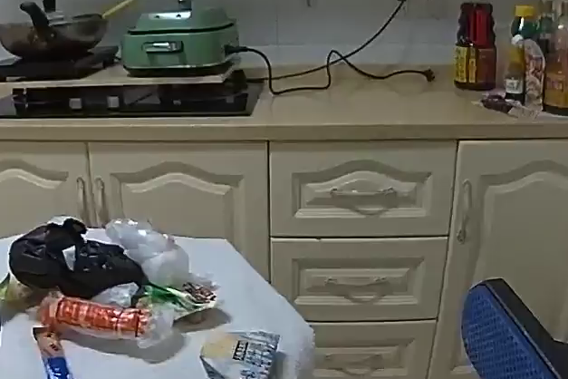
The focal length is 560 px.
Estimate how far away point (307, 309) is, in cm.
117.6
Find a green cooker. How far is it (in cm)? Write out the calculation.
Location: (186, 39)
Edges: (177, 5), (180, 73)
Apparent size = √((180 - 177)² + (73 - 5)²) = 68 px
Real size ≈ 15.3 cm
Distance from the camera = focal length · real size / apparent size = 560 · 15.3 / 68 = 126.0 cm
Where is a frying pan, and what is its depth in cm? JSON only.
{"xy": [40, 39], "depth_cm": 127.3}
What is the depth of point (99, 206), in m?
1.193
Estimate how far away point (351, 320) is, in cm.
116.8
